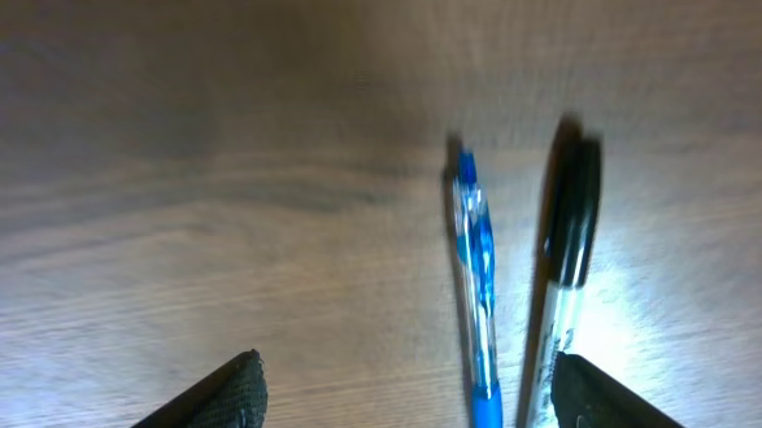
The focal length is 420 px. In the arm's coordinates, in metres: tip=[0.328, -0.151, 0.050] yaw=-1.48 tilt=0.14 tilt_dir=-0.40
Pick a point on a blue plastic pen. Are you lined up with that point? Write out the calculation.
Blue plastic pen: at (474, 232)
Where the gripper would land: (401, 264)
Error right in the picture ≈ 0.025 m
Error up in the picture ≈ 0.013 m
Picture right, in the arm's axes = (cos(yaw), sin(yaw)) = (cos(-1.48), sin(-1.48)) = (0.091, -0.996)
Picture up, in the arm's axes = (-sin(yaw), cos(yaw)) = (0.996, 0.091)
Move = error right * picture right + error up * picture up = 0.025 * (0.091, -0.996) + 0.013 * (0.996, 0.091) = (0.015, -0.024) m
Target = tip + move = (0.328, -0.151) + (0.015, -0.024) = (0.343, -0.175) m
Length of the move = sqrt(0.015^2 + (-0.024)^2) = 0.028 m
Lined up (within 0.02 m)? 0.028 >= 0.02, so no
